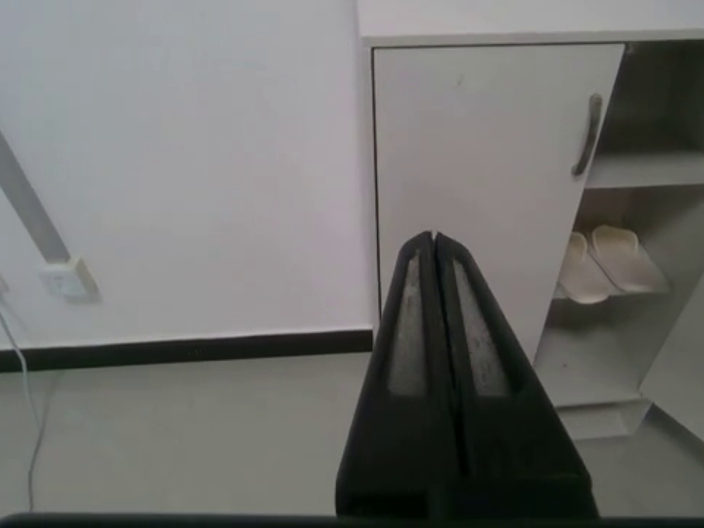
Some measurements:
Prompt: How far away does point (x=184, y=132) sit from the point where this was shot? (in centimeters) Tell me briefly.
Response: 73.2 centimetres, roughly.

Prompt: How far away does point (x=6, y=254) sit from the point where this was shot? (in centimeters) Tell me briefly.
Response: 87.5 centimetres, roughly.

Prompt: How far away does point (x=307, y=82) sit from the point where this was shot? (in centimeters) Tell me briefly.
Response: 68.6 centimetres, roughly.

